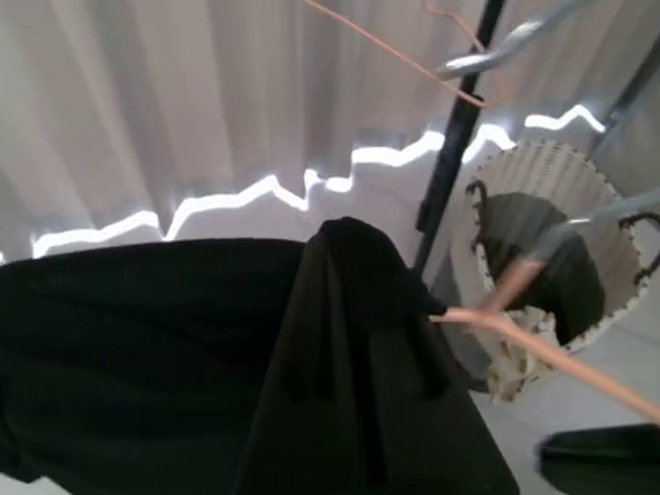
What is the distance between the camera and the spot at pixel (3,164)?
1.21 m
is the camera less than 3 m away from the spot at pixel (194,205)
yep
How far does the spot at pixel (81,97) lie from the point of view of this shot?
1.16 m
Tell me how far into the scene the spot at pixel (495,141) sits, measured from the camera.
1.78 m
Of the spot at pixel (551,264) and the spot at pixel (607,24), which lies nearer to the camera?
the spot at pixel (551,264)
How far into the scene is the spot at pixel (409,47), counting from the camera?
1.40 m
